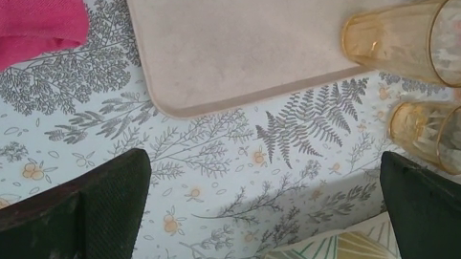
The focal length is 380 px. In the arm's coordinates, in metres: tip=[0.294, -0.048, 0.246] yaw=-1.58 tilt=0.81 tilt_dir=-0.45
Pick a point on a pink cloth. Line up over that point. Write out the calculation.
Pink cloth: pixel (20, 4)
Where the gripper would land: (168, 95)
Offset right in the image ≈ -0.112 m
Offset up in the image ≈ 0.078 m
Image right, in the arm's axes = (cos(yaw), sin(yaw)) = (cos(-1.58), sin(-1.58)) = (-0.009, -1.000)
Image up, in the arm's axes = (-sin(yaw), cos(yaw)) = (1.000, -0.009)
Move = offset right · image right + offset up · image up = -0.112 · (-0.009, -1.000) + 0.078 · (1.000, -0.009) = (0.079, 0.111) m
New position = tip + move = (0.294, -0.048) + (0.079, 0.111) = (0.373, 0.063) m
Length of the move = √(0.079² + 0.111²) = 0.136 m
Lined up before the move (within 0.02 m)? 0.136 ≥ 0.02, so no
